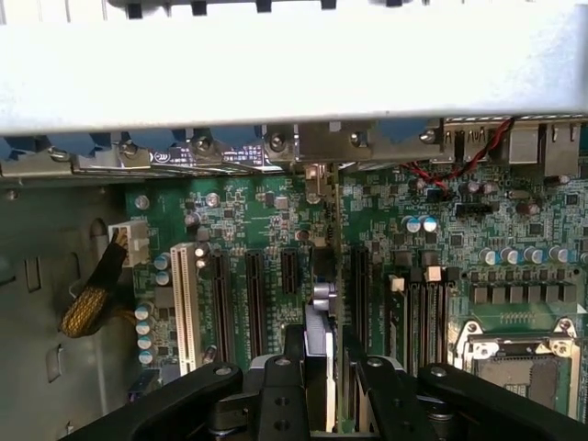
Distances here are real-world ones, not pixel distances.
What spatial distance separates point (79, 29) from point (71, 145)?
0.139 feet

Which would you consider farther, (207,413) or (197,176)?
(197,176)

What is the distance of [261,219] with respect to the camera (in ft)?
0.693

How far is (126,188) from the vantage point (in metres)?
0.210

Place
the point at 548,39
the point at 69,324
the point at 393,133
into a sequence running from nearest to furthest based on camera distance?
the point at 548,39, the point at 393,133, the point at 69,324

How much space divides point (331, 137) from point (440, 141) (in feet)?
0.099

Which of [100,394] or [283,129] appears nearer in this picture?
[283,129]

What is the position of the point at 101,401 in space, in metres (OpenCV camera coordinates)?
(-0.104, 0.096, 0.193)

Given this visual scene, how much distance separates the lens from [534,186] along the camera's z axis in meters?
0.206

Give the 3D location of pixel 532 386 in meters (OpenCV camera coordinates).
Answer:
(0.146, 0.099, 0.218)

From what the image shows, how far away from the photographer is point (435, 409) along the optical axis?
92mm

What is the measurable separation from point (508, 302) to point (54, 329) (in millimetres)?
239

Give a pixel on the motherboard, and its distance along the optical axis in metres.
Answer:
(441,249), 0.211 metres

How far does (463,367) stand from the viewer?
217 millimetres

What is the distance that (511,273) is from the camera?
0.212 meters

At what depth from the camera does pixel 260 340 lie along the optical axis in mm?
217

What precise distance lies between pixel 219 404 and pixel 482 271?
0.585 ft

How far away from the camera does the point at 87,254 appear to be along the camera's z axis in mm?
187
